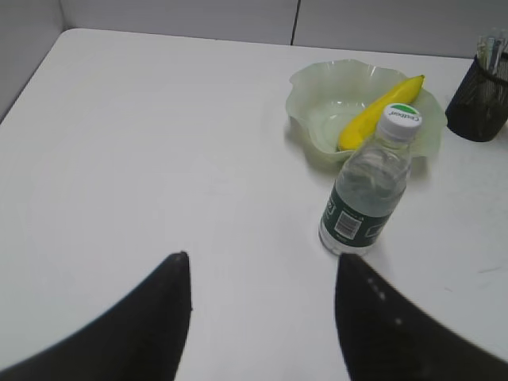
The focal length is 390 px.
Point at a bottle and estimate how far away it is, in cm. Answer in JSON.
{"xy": [369, 186], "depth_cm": 33.8}
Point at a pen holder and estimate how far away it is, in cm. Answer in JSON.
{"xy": [477, 111], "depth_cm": 54.2}
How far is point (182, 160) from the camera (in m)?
0.488
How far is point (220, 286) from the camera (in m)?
0.377
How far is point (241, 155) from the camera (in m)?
0.504
